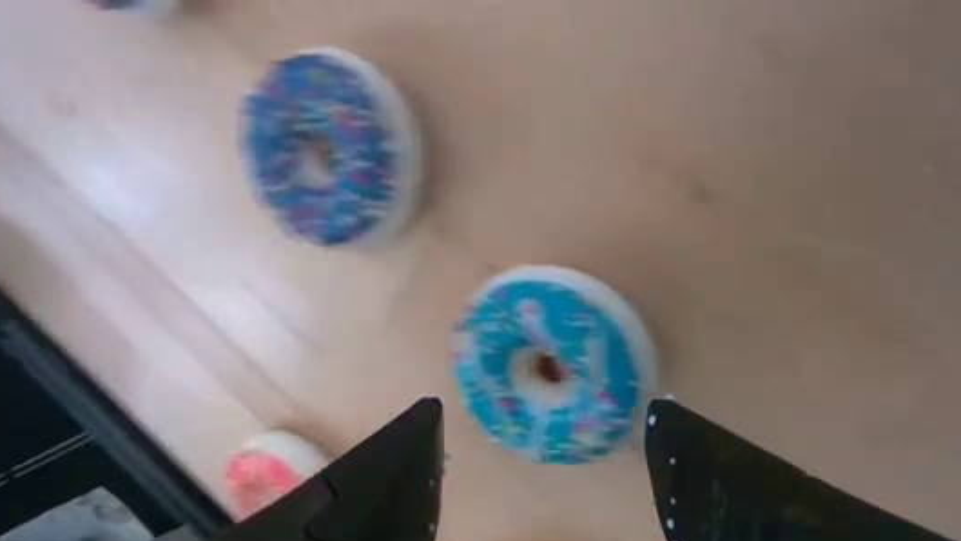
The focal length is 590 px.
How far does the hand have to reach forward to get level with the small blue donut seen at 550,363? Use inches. around 1 in
